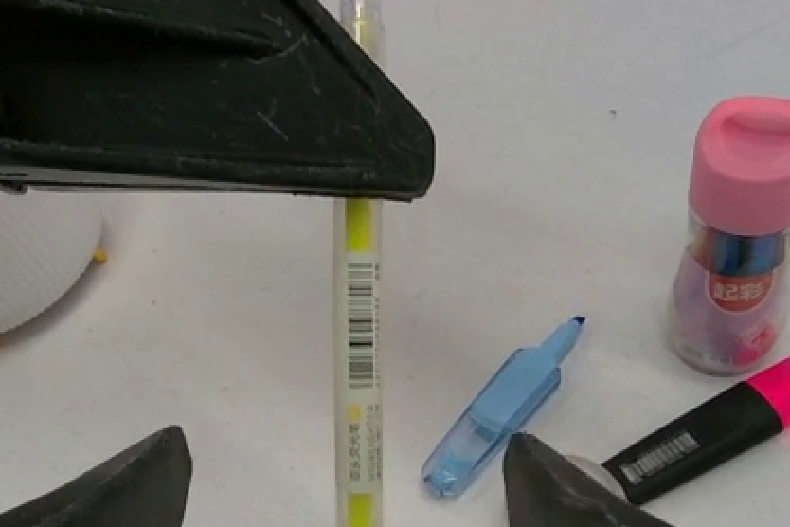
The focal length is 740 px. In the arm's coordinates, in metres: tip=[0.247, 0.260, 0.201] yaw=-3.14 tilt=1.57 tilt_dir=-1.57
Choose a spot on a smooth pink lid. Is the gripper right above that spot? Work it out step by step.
Smooth pink lid: at (760, 148)
Spot straight below the gripper: (344, 452)
Gap right in the picture ≈ 0.125 m
Gap up in the picture ≈ 0.133 m
Picture right, in the arm's axes = (cos(yaw), sin(yaw)) = (cos(-3.14), sin(-3.14)) = (-1.000, -0.002)
Picture up, in the arm's axes = (-sin(yaw), cos(yaw)) = (0.002, -1.000)
Move = gap right · picture right + gap up · picture up = 0.125 · (-1.000, -0.002) + 0.133 · (0.002, -1.000) = (-0.125, -0.133) m
New position = tip + move = (0.247, 0.260) + (-0.125, -0.133) = (0.122, 0.127) m
Length of the move = √((-0.125)² + (-0.133)²) = 0.183 m
Lined up (within 0.02 m)? 0.183 ≥ 0.02, so no
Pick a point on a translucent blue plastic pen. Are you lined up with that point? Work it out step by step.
Translucent blue plastic pen: at (520, 387)
Spot straight below the gripper: (344, 452)
Gap right in the picture ≈ 0.032 m
Gap up in the picture ≈ 0.132 m
Picture right, in the arm's axes = (cos(yaw), sin(yaw)) = (cos(-3.14), sin(-3.14)) = (-1.000, -0.002)
Picture up, in the arm's axes = (-sin(yaw), cos(yaw)) = (0.002, -1.000)
Move = gap right · picture right + gap up · picture up = 0.032 · (-1.000, -0.002) + 0.132 · (0.002, -1.000) = (-0.032, -0.132) m
New position = tip + move = (0.247, 0.260) + (-0.032, -0.132) = (0.215, 0.128) m
Length of the move = √((-0.032)² + (-0.132)²) = 0.136 m
Lined up (within 0.02 m)? 0.136 ≥ 0.02, so no
